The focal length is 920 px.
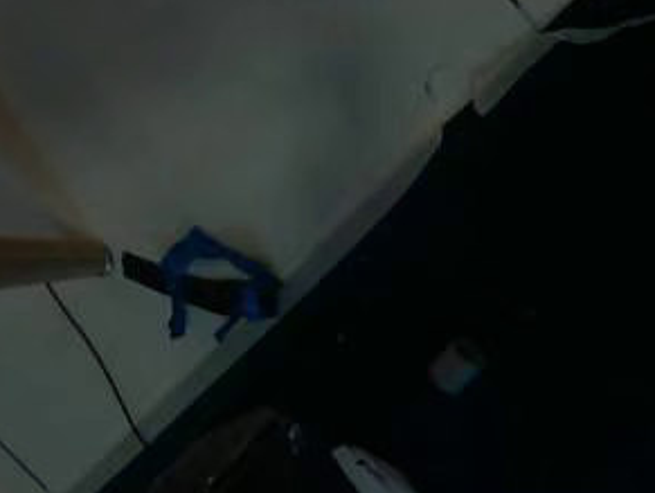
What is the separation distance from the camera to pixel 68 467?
2.265 feet

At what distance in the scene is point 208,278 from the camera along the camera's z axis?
61.5 centimetres

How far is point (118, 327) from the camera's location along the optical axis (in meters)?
0.65

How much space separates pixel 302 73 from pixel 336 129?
1.52 inches

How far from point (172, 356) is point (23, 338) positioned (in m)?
0.11

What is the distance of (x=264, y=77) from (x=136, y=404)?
0.25 m

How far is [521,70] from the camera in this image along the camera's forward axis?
52.8 centimetres

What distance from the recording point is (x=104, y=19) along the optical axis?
1.964ft

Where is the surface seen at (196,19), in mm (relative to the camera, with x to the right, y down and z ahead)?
(-76, -137, 581)

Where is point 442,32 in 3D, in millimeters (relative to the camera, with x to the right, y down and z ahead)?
(68, -124, 538)

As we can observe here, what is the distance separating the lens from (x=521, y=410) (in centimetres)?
57.1

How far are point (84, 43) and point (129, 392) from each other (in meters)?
0.23

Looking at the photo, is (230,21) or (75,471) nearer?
(230,21)

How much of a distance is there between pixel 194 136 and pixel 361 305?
5.82 inches

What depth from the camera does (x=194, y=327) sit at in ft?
2.06

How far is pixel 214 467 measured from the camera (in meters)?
0.09

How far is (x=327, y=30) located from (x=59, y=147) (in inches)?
7.66

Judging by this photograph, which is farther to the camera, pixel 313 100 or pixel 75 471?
pixel 75 471

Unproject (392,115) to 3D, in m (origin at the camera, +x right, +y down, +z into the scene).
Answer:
(0.040, -0.078, 0.556)

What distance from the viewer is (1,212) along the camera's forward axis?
0.65 m
